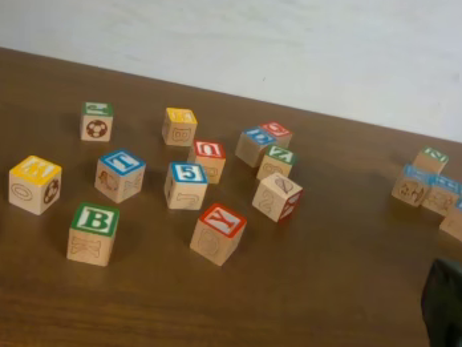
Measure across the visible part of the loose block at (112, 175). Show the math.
Real size ≈ 4.1 cm
Edges: (95, 172), (142, 180)
Size in the image = √((142 − 95)² + (180 − 172)²) = 48 px
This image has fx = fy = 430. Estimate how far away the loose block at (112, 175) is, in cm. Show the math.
Depth = focal length × real size / size in the image = 430 × 4.1 / 48 = 36.7 cm
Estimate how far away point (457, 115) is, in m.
0.646
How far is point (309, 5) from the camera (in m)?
0.571
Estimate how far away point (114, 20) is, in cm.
58.7
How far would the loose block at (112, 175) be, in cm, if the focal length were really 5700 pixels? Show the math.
Depth = focal length × real size / size in the image = 5700 × 4.1 / 48 = 486.9 cm
